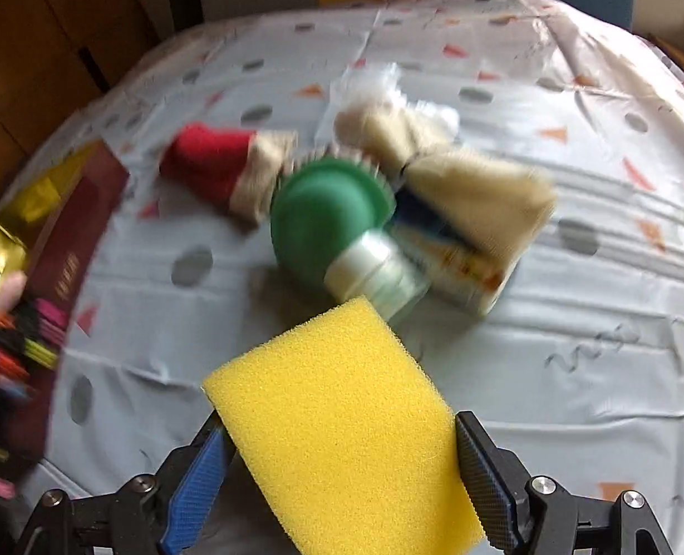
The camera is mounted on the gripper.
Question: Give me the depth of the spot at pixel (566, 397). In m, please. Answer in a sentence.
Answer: The spot at pixel (566, 397) sits about 0.129 metres away.

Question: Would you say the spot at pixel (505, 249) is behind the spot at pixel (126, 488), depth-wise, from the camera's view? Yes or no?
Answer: Yes

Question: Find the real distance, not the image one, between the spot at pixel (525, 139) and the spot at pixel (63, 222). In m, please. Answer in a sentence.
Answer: I'd say 0.350 metres.

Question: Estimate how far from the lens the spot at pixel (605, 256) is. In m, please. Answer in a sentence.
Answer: I'd say 0.163 metres.

